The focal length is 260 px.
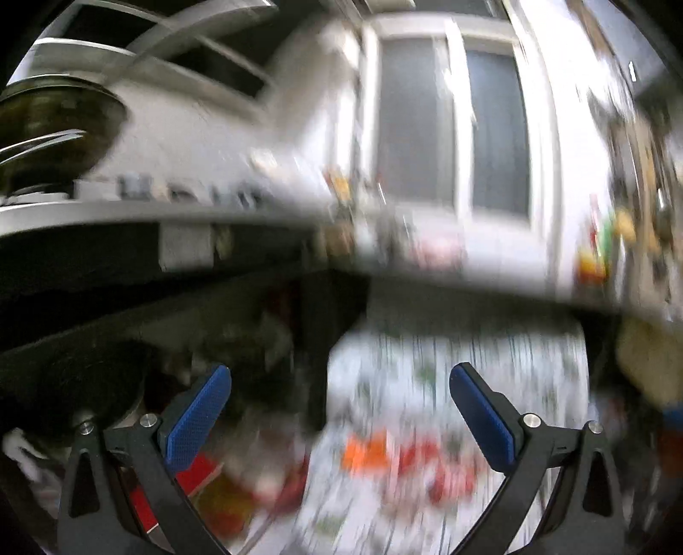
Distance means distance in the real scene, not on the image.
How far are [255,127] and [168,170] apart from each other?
0.433 m

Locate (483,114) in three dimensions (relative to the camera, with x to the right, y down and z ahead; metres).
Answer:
(0.594, -0.722, 0.798)

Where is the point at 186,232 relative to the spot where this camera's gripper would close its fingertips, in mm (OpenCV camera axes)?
(-155, -89, 96)

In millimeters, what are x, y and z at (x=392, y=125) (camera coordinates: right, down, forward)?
(213, -675, 931)

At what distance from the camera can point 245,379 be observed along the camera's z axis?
637 mm

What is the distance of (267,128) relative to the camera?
918 millimetres

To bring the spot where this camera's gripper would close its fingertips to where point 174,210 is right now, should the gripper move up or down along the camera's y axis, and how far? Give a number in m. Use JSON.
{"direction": "up", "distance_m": 0.099}

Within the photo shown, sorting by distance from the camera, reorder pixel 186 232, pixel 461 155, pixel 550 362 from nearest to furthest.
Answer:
pixel 186 232
pixel 550 362
pixel 461 155

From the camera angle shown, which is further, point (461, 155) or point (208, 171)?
point (461, 155)

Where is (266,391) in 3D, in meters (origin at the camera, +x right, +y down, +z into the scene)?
(-0.206, 0.285, 0.662)

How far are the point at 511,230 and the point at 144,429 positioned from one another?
107.9 cm

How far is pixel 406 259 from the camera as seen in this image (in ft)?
2.368

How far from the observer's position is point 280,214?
0.332 m

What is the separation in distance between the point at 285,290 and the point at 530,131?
118.4 centimetres

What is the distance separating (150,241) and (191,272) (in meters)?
0.064

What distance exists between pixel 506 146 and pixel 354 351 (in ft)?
3.249

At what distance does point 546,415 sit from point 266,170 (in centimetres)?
79.1

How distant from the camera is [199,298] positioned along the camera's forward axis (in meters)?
0.270

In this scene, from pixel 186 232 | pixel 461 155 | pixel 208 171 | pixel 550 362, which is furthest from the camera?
pixel 461 155

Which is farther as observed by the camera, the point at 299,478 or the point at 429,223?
the point at 429,223

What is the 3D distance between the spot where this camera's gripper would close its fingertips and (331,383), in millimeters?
510

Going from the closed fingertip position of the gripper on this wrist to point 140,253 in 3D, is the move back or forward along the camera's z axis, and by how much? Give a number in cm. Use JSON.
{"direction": "forward", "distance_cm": 5.1}

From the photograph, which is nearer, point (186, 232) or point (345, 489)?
point (186, 232)

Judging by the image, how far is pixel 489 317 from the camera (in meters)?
0.723

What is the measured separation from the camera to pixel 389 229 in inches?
33.97

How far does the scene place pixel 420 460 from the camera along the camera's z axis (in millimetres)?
506

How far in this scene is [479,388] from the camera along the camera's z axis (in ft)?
0.284
